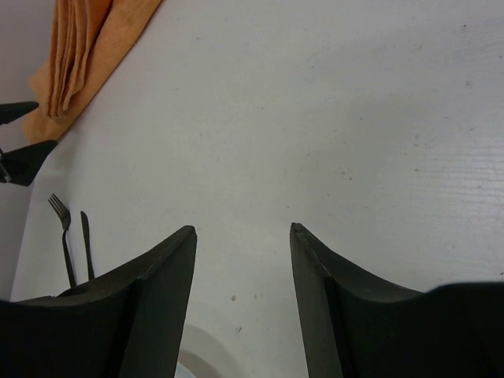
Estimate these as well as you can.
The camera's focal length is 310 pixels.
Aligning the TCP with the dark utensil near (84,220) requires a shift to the left.
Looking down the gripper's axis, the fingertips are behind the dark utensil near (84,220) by 18 cm.
